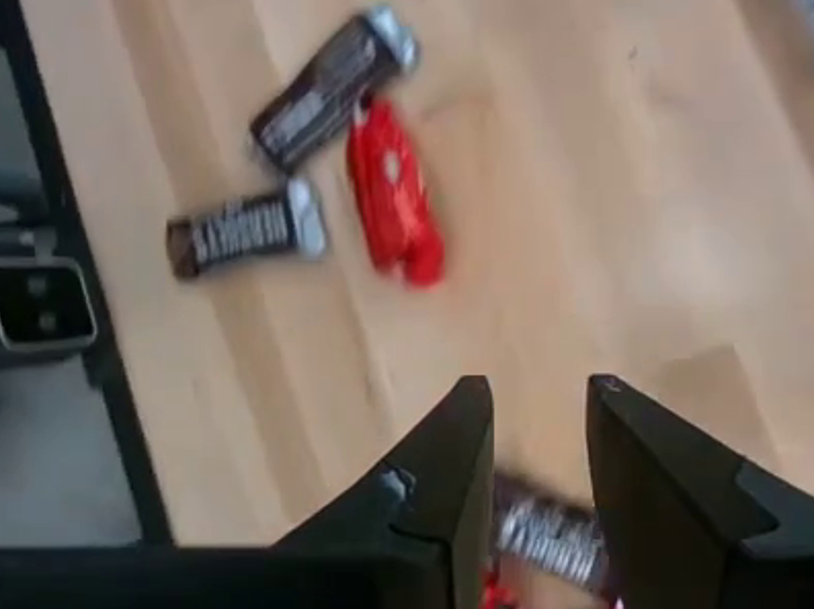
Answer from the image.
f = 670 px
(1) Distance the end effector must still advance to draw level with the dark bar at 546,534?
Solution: Approximately 96 mm
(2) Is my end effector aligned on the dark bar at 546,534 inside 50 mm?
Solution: Nope
